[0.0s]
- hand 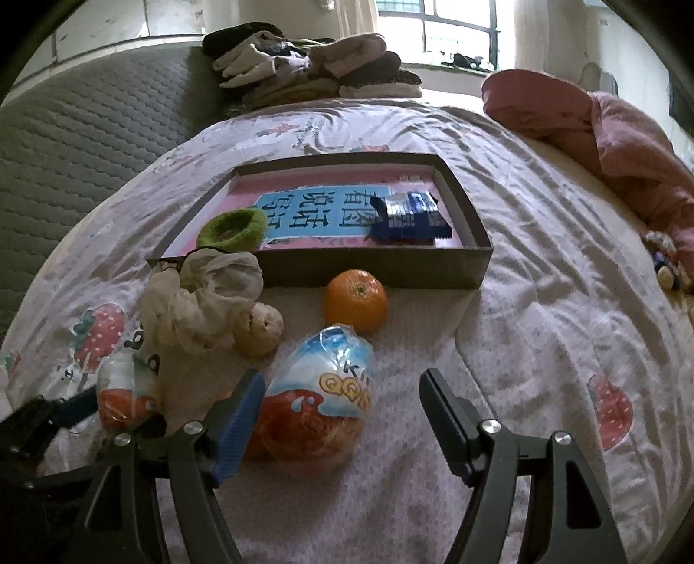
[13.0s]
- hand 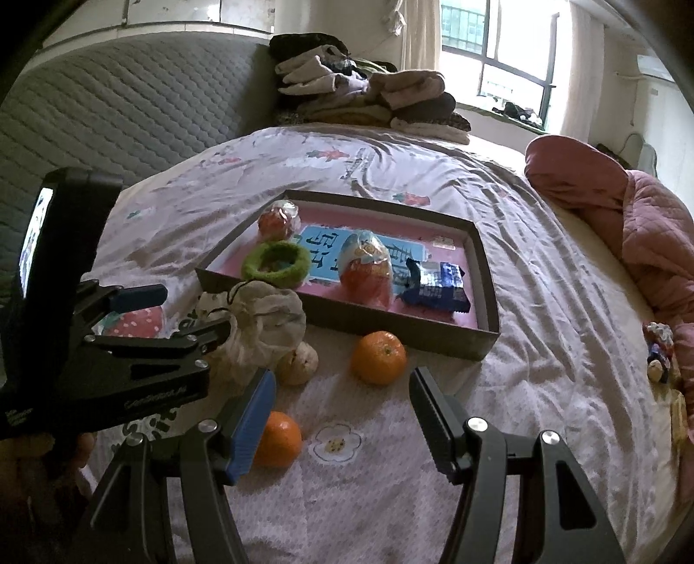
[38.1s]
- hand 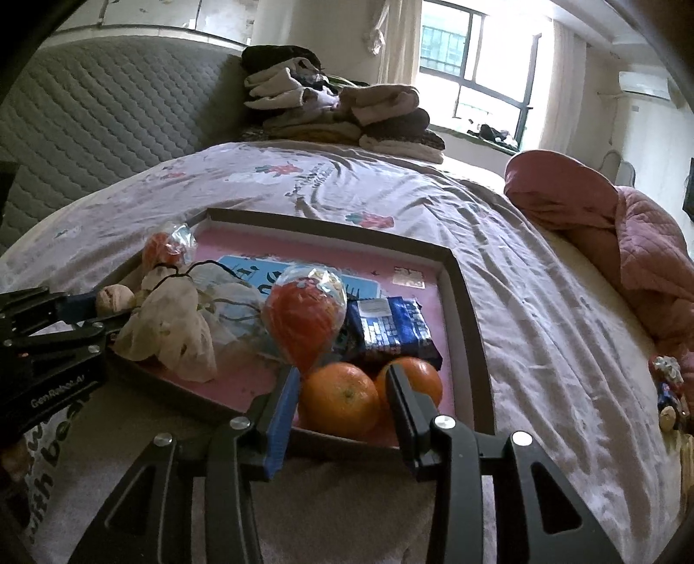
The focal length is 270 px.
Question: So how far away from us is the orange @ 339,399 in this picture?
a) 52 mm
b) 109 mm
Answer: b)

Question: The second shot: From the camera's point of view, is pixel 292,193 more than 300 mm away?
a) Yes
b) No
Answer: a)

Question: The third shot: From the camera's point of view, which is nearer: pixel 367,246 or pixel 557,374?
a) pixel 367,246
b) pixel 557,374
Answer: b)

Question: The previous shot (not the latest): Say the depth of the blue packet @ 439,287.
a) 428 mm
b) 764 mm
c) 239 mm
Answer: c)

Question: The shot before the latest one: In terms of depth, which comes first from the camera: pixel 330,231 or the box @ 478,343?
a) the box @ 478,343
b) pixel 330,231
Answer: a)

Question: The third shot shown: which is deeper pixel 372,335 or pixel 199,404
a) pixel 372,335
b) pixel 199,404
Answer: a)

